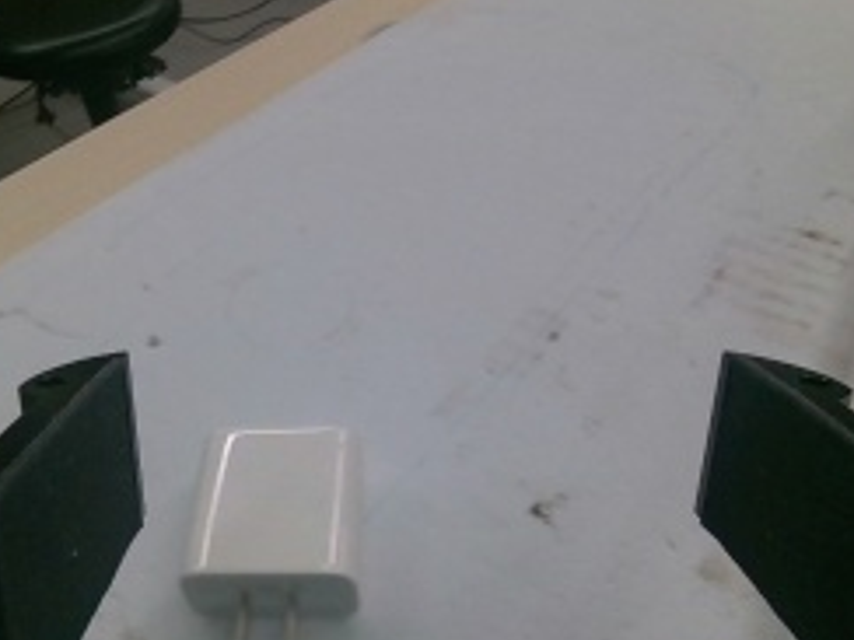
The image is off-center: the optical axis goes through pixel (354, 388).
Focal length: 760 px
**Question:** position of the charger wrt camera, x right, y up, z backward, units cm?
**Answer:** (-2.2, -4.6, -19.3)

